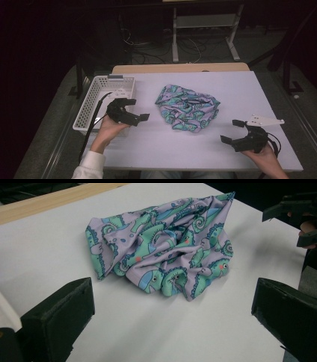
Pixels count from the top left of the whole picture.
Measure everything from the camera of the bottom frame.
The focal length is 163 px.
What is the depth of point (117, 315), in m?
0.238
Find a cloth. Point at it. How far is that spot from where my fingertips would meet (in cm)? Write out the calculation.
Where the fingertips would meet: pixel (172, 283), depth: about 11.4 cm
Cloth: pixel (164, 254), depth: about 25.0 cm
Ahead = object depth - fingertip depth = 25.0 - 11.4 = 13.6 cm
Right of the fingertips: about 0.0 cm
Down from the fingertips: about -3.6 cm
Straight-line distance = sqrt(ahead^2 + right^2 + down^2) = sqrt(13.6^2 + 0.0^2 + (-3.6)^2) = 14.1 cm
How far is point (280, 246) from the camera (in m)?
0.415
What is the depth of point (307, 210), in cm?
31.2
